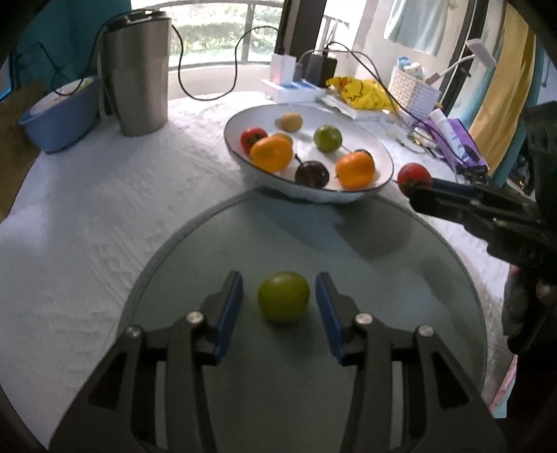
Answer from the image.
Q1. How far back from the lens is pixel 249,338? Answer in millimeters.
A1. 108 mm

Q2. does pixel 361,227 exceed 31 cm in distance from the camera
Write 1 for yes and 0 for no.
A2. 0

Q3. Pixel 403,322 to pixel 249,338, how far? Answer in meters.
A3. 0.109 m

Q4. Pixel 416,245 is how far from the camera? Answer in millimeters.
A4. 170 mm

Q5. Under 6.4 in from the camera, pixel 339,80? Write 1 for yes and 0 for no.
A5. 0

